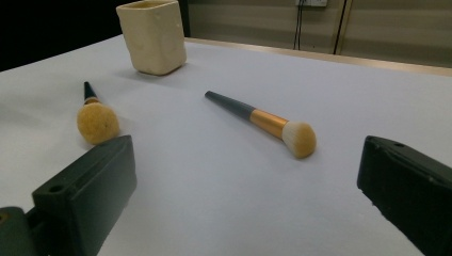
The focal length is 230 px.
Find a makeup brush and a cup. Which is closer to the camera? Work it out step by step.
Makeup brush: pixel (98, 124), depth ≈ 24.3 cm
Cup: pixel (149, 17), depth ≈ 34.3 cm
Depths: 24.3 < 34.3
Answer: makeup brush
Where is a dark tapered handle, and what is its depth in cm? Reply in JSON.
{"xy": [240, 109], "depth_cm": 27.8}
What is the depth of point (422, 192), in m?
0.06
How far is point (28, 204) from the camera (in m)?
0.20
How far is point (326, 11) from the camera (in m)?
1.29
